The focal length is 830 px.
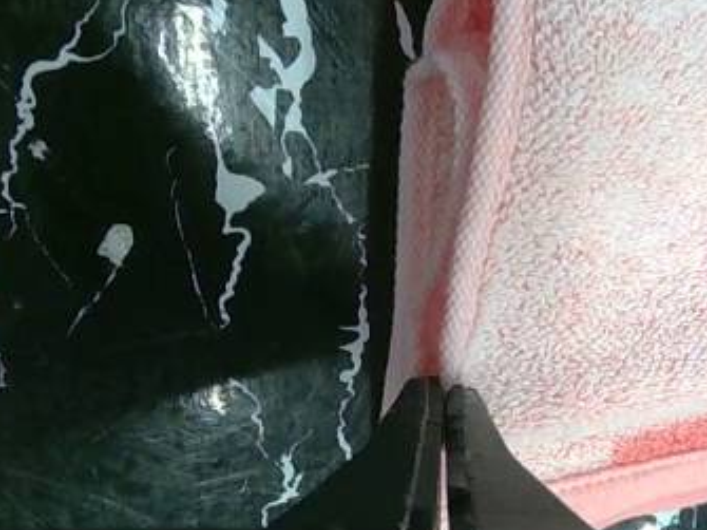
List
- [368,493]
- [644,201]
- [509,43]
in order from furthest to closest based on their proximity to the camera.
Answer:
[644,201] → [509,43] → [368,493]

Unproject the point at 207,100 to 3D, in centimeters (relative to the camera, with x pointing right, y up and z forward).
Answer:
(-2.3, 2.6, 13.5)

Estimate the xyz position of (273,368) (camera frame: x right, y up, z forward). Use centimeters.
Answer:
(-1.5, -1.9, 15.6)

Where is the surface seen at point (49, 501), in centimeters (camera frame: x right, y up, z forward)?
(-5.3, -4.2, 14.9)

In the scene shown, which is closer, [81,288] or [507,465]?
[507,465]

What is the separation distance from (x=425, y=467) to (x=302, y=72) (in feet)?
0.230

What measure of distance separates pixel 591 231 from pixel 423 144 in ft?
0.108

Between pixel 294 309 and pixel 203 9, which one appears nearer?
pixel 203 9

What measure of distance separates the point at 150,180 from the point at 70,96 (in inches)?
0.67

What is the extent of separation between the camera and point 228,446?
0.158 m

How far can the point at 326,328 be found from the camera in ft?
0.514

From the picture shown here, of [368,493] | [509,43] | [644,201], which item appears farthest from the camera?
[644,201]

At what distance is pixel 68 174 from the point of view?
0.433 ft

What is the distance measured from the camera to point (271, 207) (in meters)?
0.145

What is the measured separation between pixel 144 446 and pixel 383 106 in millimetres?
74

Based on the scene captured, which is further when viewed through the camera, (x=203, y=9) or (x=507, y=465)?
(x=203, y=9)

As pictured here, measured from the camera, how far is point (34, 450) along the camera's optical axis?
145 millimetres

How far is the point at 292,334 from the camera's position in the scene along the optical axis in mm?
155

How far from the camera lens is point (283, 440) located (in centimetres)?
16.2

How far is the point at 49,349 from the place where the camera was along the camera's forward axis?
0.460 ft

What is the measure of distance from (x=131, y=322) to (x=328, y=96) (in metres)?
0.050

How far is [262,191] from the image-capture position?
0.143m

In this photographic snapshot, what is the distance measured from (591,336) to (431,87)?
0.177 feet
